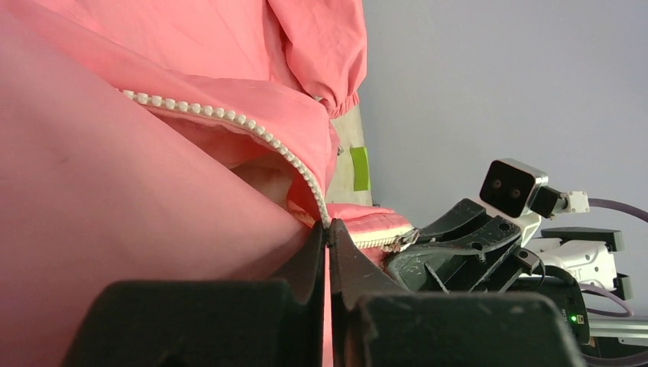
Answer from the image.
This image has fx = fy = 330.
Using depth, how far is the surface at (361, 102) from the surface at (558, 20) in cm? Say it as you would aloud.
Forty-one centimetres.

Using depth, how far is the surface at (528, 35) from the surface at (431, 44) in cm? Say it as you would aloud.
Nineteen centimetres.

Using depth, how far is the surface at (11, 168) from the surface at (249, 115) in cm? Say it as you would aloud.
Seven centimetres.

What is the distance between the camera and the surface at (431, 44) in cm? Say it as you would aloud.
Seventy centimetres.

